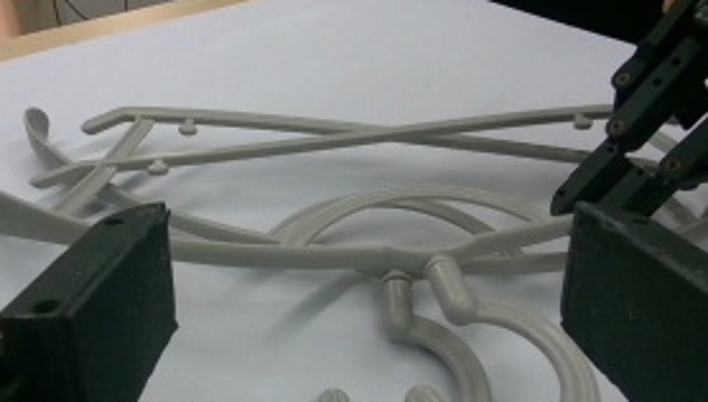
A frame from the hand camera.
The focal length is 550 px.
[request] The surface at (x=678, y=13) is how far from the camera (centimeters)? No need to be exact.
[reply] 24 centimeters
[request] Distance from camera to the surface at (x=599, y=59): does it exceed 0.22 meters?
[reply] yes
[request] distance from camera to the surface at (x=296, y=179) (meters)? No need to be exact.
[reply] 0.31 meters
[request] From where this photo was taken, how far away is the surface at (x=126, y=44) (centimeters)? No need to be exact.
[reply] 44 centimeters
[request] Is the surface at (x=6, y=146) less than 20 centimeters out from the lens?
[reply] no
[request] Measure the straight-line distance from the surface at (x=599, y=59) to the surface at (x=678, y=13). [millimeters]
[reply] 282 millimeters
